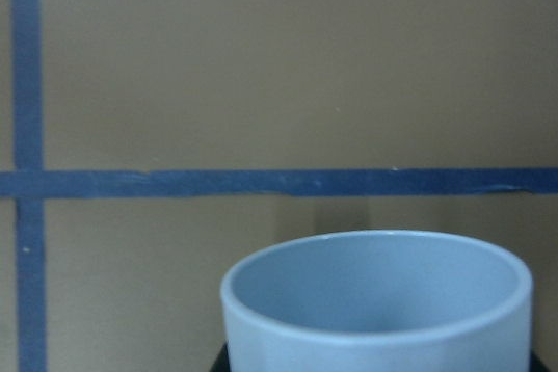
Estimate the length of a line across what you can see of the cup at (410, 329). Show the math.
Physical size ≈ 8.0 cm
Opposite edges: (227, 329), (529, 329)
Size in pixels = 529 - 227 = 302 px
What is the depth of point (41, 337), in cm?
17.0
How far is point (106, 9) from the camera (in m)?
0.17
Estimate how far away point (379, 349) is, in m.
0.10
